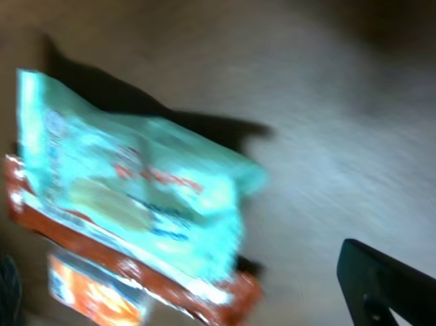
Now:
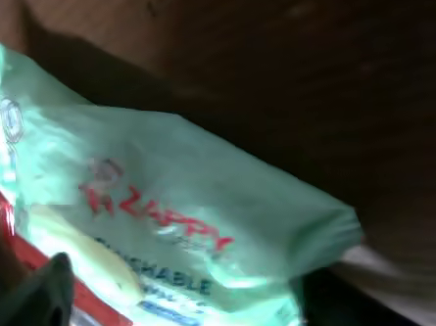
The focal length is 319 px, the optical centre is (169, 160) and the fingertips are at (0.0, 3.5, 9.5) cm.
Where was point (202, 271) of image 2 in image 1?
[188, 207]
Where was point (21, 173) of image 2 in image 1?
[63, 160]
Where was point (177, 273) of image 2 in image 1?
[175, 210]
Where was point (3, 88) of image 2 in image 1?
[48, 103]
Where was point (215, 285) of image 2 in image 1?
[195, 214]
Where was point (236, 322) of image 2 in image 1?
[208, 234]
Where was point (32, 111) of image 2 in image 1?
[76, 119]
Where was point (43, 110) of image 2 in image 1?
[83, 118]
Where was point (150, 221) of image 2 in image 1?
[157, 182]
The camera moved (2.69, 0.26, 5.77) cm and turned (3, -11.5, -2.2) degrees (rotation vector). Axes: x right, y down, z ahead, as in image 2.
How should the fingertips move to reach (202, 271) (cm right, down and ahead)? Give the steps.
Match in image 1: (188, 207)
Lens distortion: small
Without the rotation = (188, 207) rotated by (-3, 11.5, 2.2) degrees = (252, 228)
Shift in x = 252 - 202 = 50 px
Pixels from centre = 252 - 169 = 83 px
Depth = (focal length * move right - pixels from centre * move ahead) / shift = (319 * 2.69 - 83 * 5.77) / 50 = (858.11 - 478.91) / 50 = 379.2 / 50 = 7.6 cm
Right of the camera = (x - centre x) * depth / focal length = (202 - 169) * 7.6 / 319 = 0.8 cm
Down from the camera = (y - centre y) * depth / focal length = (271 - 160) * 7.6 / 319 = 2.6 cm
Offset = (right, down, depth) - fingertips = (0.8, 2.6, 7.6) - (0.0, 3.5, 9.5) = (0.8, -0.9, -1.9) cm
Between the fingers? maybe
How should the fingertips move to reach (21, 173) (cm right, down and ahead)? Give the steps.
Match in image 1: (63, 160)
Lens distortion: small
Without the rotation = (63, 160) rotated by (-3, 11.5, 2.2) degrees = (130, 174)
Shift in x = 130 - 21 = 109 px
Pixels from centre = 130 - 169 = -39 px
Depth = (focal length * move right - pixels from centre * move ahead) / shift = (319 * 2.69 - (-39) * 5.77) / 109 = (858.11 - (-225.03)) / 109 = 1083.14 / 109 = 9.9 cm
Right of the camera = (x - centre x) * depth / focal length = (21 - 169) * 9.9 / 319 = -4.6 cm
Down from the camera = (y - centre y) * depth / focal length = (173 - 160) * 9.9 / 319 = 0.4 cm
Offset = (right, down, depth) - fingertips = (-4.6, 0.4, 9.9) - (0.0, 3.5, 9.5) = (-4.6, -3.1, 0.4) cm
Between the fingers? no
